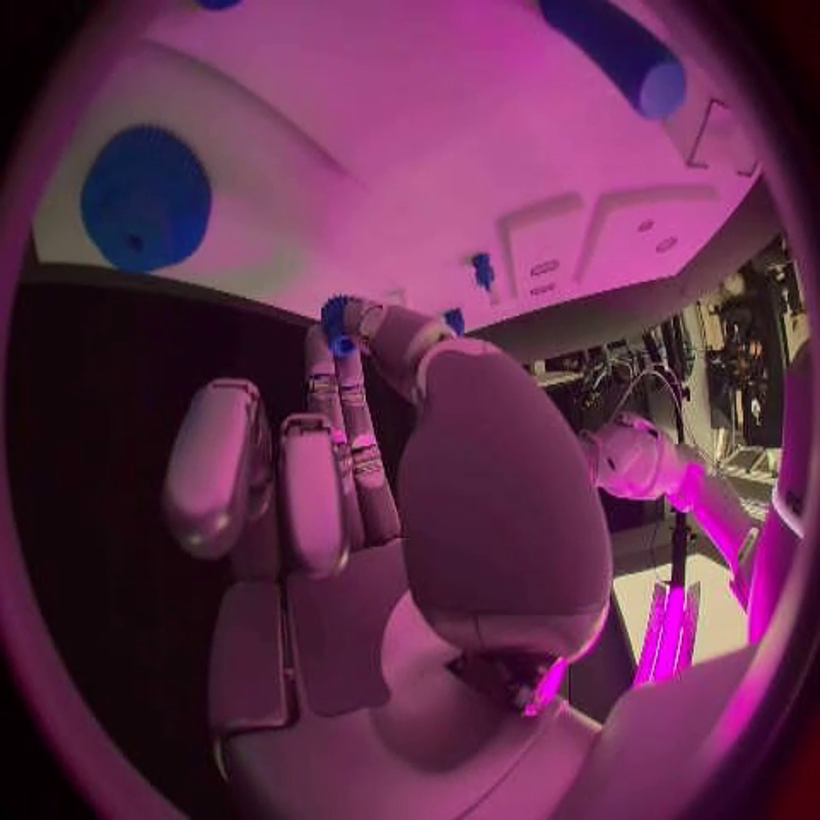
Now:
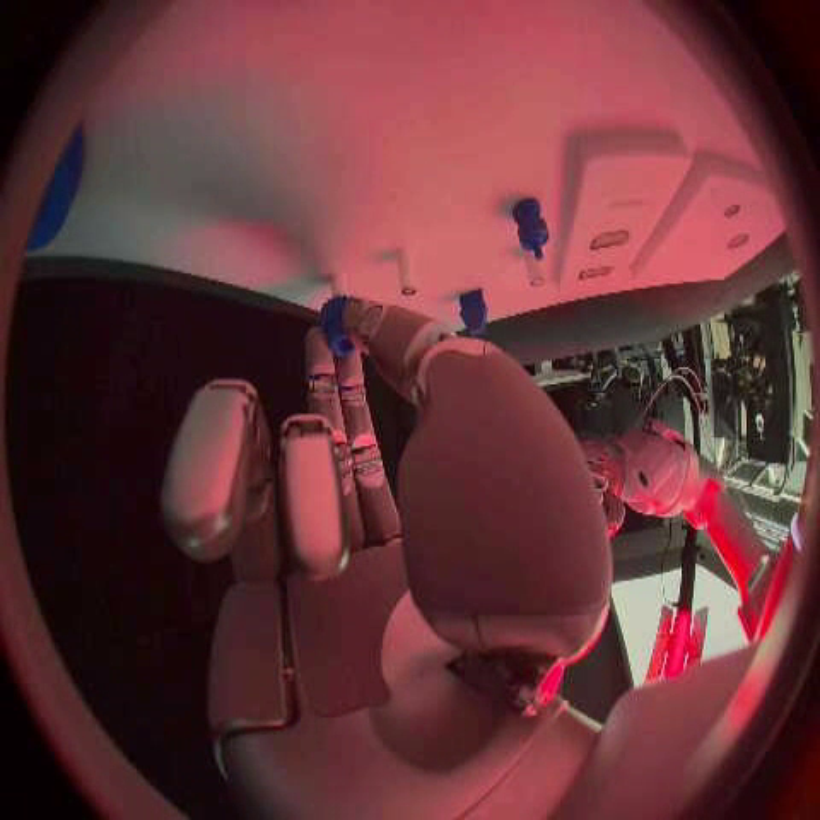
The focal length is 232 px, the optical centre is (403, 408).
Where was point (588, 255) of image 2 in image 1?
[532, 279]
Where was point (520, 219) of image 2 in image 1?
[477, 265]
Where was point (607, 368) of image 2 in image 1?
[598, 366]
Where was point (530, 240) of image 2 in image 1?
[482, 279]
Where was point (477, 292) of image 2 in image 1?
[456, 311]
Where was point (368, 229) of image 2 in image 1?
[380, 280]
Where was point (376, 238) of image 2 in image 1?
[385, 285]
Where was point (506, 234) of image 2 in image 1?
[467, 276]
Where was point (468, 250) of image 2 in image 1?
[445, 286]
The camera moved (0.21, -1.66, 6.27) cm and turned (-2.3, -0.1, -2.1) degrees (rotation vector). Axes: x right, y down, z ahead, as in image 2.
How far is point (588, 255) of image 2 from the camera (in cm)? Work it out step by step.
Match in image 1: (532, 279)
Lens distortion: too large to triangulate
Depth by eye ≈ 9.8 cm
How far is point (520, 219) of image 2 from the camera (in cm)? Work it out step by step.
Match in image 1: (477, 265)
Lens distortion: too large to triangulate
Depth by eye ≈ 8.2 cm
